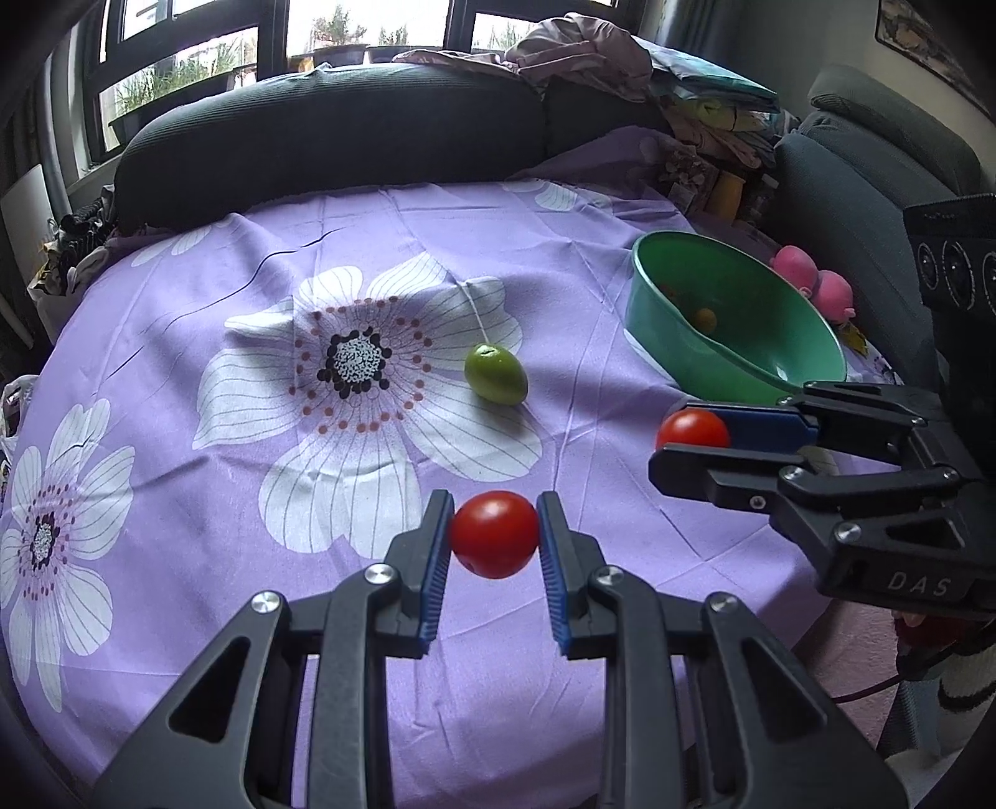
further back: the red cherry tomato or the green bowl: the green bowl
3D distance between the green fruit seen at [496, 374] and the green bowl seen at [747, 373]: 151 mm
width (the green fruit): 45 mm
